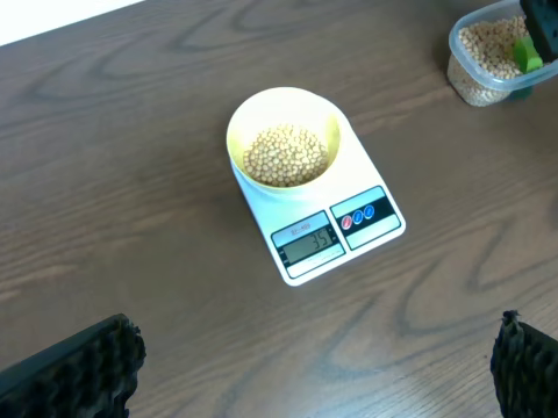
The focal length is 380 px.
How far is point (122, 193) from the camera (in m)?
0.444
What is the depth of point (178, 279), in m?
0.412
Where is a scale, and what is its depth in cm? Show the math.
Position in the image: (327, 220)
Opposite edges: (264, 91), (349, 260)
Size in pixels = sqrt((349 - 264)**2 + (260 - 91)**2) = 189 px
Actual size ~ 20.4 cm
Distance = focal length * actual size / size in pixels = 380 * 20.4 / 189 = 41.0 cm
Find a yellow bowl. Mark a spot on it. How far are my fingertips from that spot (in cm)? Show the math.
Where the fingertips would meet: at (317, 342), depth ~ 9.5 cm
Yellow bowl: at (284, 105), depth ~ 41.5 cm
Forward = object depth - fingertip depth = 41.5 - 9.5 = 32.0 cm
Right of the fingertips ~ -4.0 cm
Down from the fingertips ~ -14.9 cm
Total distance = sqrt(forward**2 + right**2 + down**2) = sqrt(32.0**2 + (-4.0)**2 + (-14.9)**2) = 35.5 cm
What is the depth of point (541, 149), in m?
0.495
